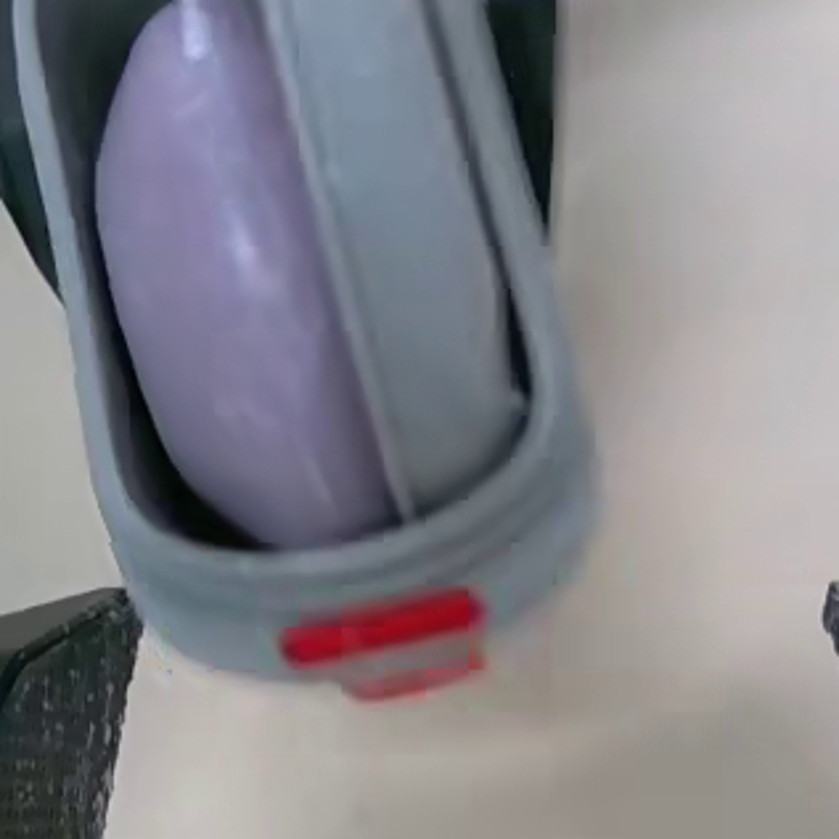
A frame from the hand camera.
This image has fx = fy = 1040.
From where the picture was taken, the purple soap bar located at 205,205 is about 8.5 cm away.
